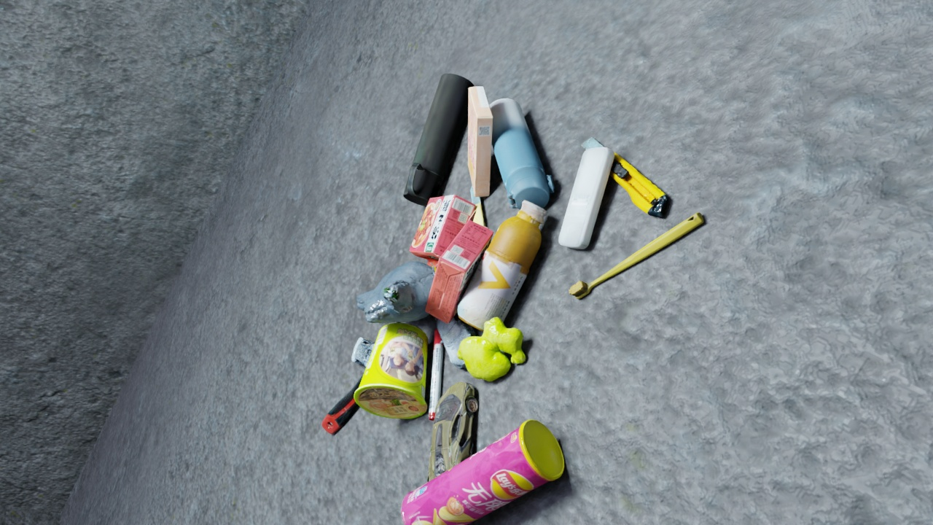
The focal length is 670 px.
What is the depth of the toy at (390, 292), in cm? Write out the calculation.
Opposite edges: (357, 296), (428, 296)
Actual size: about 11.4 cm
Size in pixels = 428 - 357 = 71 px
Depth = focal length * actual size / size in pixels = 670 * 11.4 / 71 = 107.6 cm
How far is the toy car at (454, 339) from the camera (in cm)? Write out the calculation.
Opposite edges: (455, 318), (455, 366)
Actual size: about 7.1 cm
Size in pixels = 366 - 318 = 48 px
Depth = focal length * actual size / size in pixels = 670 * 7.1 / 48 = 99.1 cm
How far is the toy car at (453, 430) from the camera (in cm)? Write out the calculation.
Opposite edges: (457, 382), (450, 469)
Actual size: about 12.0 cm
Size in pixels = sqrt((457 - 450)^2 + (469 - 382)^2) = 87 px
Depth = focal length * actual size / size in pixels = 670 * 12.0 / 87 = 92.4 cm
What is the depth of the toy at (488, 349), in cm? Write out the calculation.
Opposite edges: (466, 369), (522, 333)
Actual size: about 9.0 cm
Size in pixels = sqrt((522 - 466)^2 + (369 - 333)^2) = 67 px
Depth = focal length * actual size / size in pixels = 670 * 9.0 / 67 = 90.0 cm
